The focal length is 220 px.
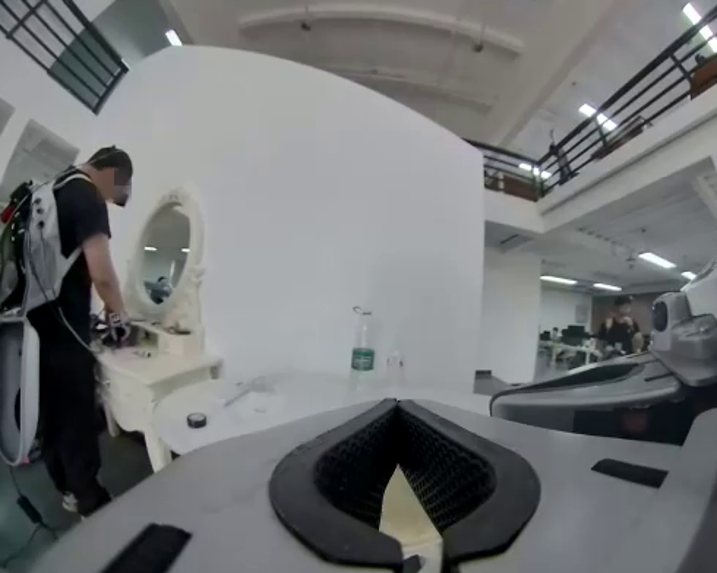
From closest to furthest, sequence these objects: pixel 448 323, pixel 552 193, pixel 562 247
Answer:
pixel 448 323, pixel 552 193, pixel 562 247

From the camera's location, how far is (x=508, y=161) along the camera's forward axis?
104.09 inches

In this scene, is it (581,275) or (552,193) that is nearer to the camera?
(552,193)

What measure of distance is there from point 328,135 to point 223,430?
50.85 inches

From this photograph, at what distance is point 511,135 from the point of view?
3.247 metres

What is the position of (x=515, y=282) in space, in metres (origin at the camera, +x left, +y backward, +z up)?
(-2.773, -3.343, 0.081)

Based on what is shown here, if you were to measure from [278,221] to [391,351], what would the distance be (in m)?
0.784

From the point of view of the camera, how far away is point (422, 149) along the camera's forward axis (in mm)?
1015

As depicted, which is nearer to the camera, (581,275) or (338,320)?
(338,320)

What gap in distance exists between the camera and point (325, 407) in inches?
25.03

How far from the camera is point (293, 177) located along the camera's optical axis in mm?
1032

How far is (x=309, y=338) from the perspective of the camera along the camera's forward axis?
949mm

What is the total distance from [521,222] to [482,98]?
3.393 meters

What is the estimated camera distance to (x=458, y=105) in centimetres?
379.2

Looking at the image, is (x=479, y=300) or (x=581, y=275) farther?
(x=581, y=275)

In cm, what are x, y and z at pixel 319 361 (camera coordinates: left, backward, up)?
(17.2, -93.5, -32.5)

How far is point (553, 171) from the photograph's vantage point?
2.405 metres

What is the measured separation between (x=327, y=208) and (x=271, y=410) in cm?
83.6

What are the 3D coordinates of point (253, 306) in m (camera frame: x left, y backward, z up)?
(0.478, -0.981, -0.087)

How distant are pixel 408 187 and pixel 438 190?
0.146 meters

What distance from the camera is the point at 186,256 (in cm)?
101.9

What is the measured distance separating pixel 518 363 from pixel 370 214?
393.1 centimetres

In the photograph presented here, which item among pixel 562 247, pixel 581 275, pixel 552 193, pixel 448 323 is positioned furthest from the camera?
pixel 581 275
